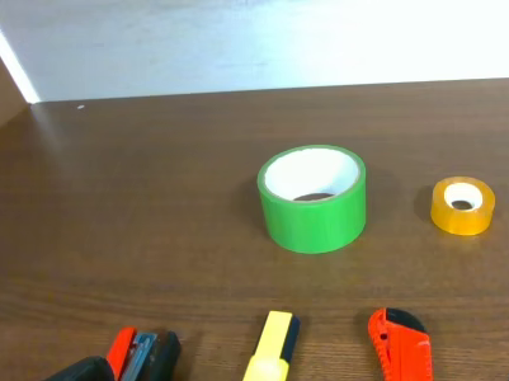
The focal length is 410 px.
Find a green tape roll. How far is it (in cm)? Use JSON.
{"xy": [314, 177], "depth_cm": 38.5}
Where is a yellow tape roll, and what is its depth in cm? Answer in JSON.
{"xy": [462, 203], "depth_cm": 35.7}
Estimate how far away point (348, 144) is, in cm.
46.6
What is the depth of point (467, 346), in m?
0.260
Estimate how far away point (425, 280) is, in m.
0.304
